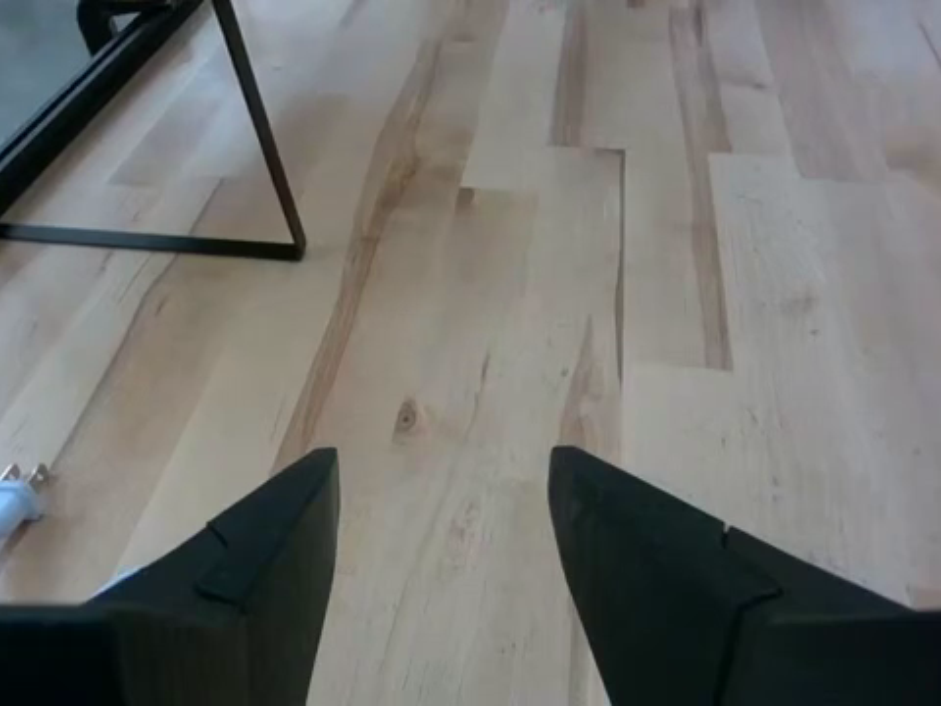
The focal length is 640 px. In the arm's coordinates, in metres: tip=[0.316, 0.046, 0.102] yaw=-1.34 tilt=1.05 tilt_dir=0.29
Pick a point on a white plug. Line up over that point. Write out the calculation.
White plug: at (6, 503)
Spot straight below the gripper: (464, 658)
Error right in the picture ≈ -0.164 m
Error up in the picture ≈ 0.054 m
Picture right, in the arm's axes = (cos(yaw), sin(yaw)) = (cos(-1.34), sin(-1.34)) = (0.229, -0.973)
Picture up, in the arm's axes = (-sin(yaw), cos(yaw)) = (0.973, 0.229)
Move = error right × picture right + error up × picture up = -0.164 × (0.229, -0.973) + 0.054 × (0.973, 0.229) = (0.015, 0.172) m
New position = tip + move = (0.316, 0.046) + (0.015, 0.172) = (0.331, 0.218) m
Length of the move = √(0.015² + 0.172²) = 0.173 m
Lined up to begin with (within 0.02 m)? 0.173 ≥ 0.02, so no
